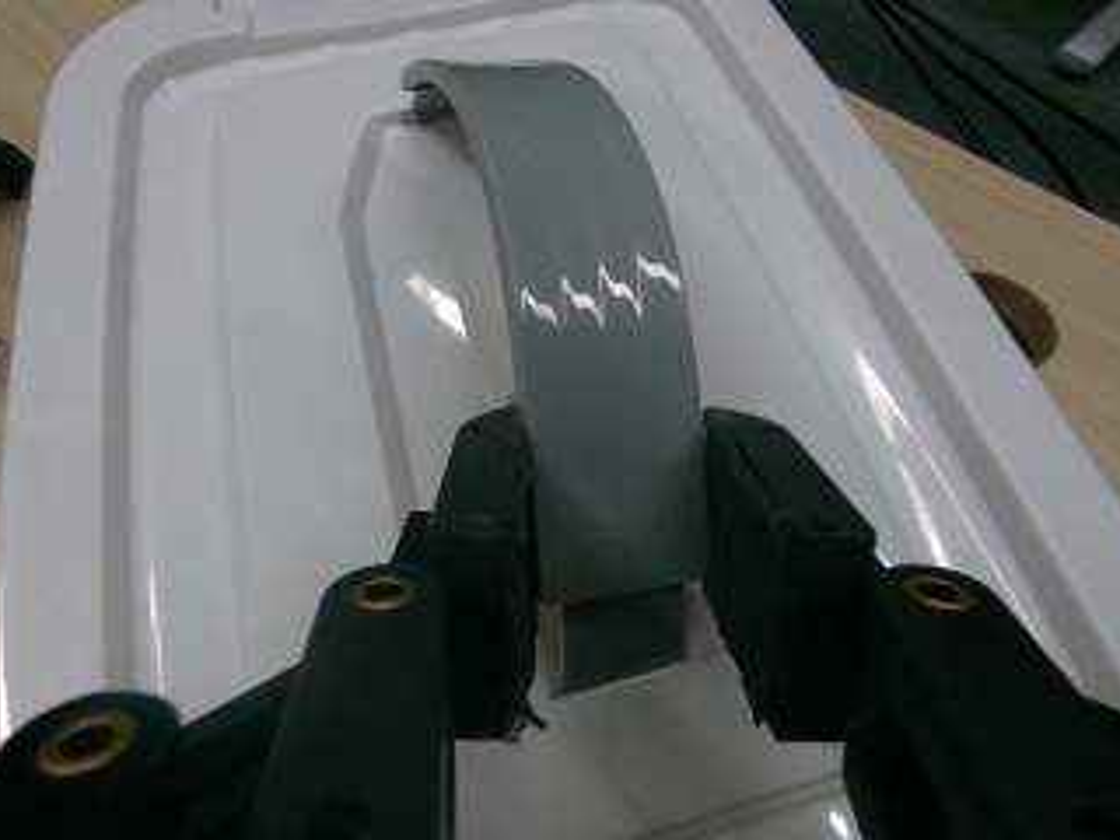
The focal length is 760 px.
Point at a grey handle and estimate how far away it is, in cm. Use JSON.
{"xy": [593, 351], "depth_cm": 9.7}
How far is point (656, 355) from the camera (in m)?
0.10
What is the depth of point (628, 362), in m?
0.10
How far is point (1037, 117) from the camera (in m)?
1.30
